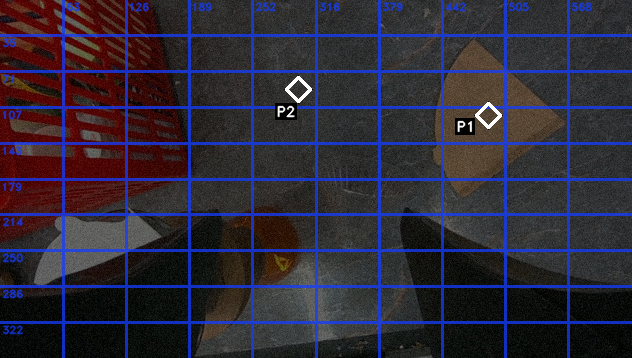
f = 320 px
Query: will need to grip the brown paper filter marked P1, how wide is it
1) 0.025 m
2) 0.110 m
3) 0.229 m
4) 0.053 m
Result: 2) 0.110 m
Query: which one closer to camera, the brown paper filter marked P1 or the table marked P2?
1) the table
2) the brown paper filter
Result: 2) the brown paper filter
